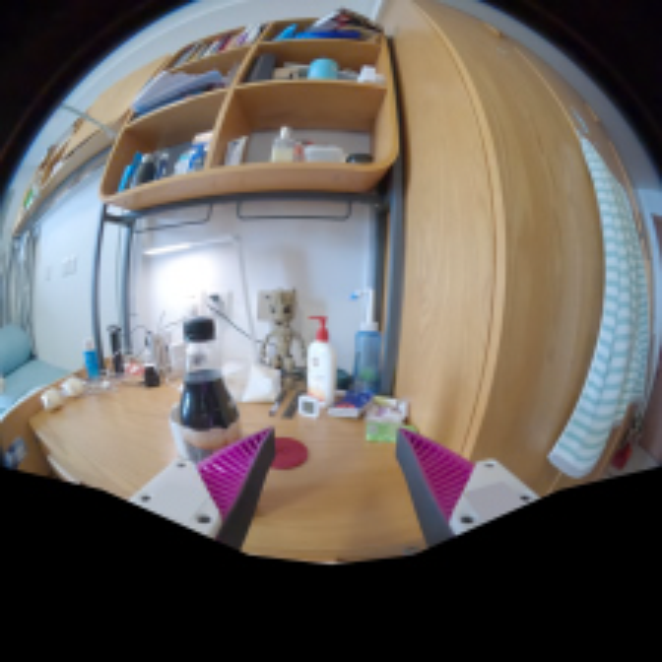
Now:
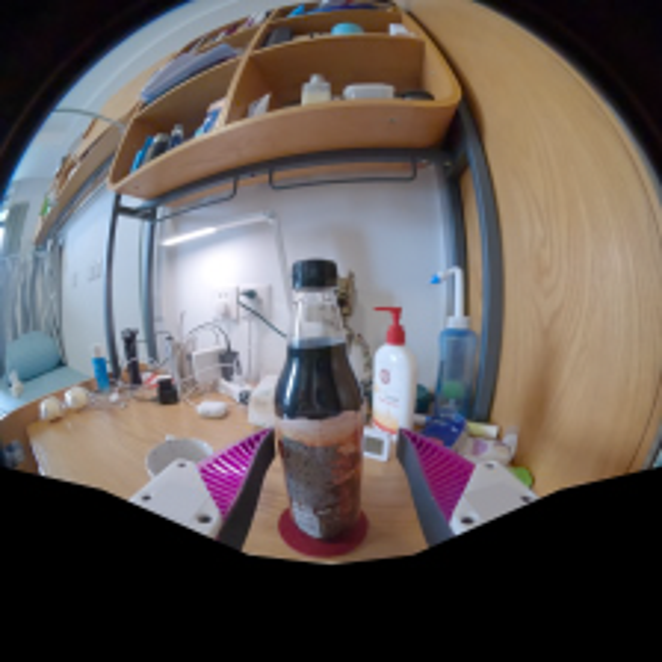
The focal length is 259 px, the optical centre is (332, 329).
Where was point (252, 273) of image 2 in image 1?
[217, 280]
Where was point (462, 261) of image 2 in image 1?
[379, 279]
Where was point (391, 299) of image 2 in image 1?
[324, 306]
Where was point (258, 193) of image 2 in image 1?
[225, 214]
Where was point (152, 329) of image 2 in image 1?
[128, 324]
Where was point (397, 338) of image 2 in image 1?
[323, 337]
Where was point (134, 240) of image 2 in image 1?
[113, 243]
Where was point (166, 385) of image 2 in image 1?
[150, 372]
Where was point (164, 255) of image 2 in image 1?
[139, 258]
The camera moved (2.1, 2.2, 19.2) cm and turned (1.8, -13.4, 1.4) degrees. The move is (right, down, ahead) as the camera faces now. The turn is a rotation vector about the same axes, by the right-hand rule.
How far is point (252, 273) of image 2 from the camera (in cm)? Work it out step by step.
In image 1: (217, 280)
Lens distortion: too large to triangulate
Depth ≈ 62.6 cm
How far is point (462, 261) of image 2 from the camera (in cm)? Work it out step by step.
In image 1: (379, 279)
Lens distortion: too large to triangulate
Depth ≈ 49.1 cm
